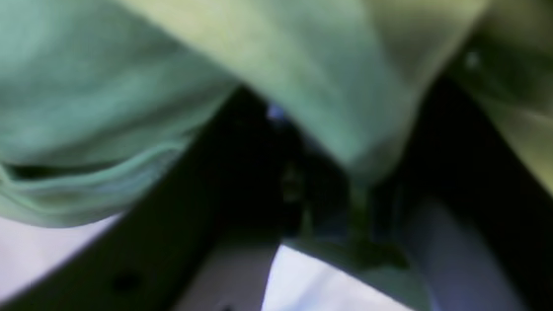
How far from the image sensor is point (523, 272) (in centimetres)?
5.7

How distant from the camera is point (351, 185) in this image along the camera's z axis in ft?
0.305

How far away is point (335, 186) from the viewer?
0.309 feet

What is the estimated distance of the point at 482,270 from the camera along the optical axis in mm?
63

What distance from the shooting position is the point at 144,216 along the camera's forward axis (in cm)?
7.1

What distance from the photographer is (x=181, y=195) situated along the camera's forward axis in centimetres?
7.4

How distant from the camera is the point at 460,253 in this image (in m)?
0.070

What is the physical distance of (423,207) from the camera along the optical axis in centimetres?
8.1
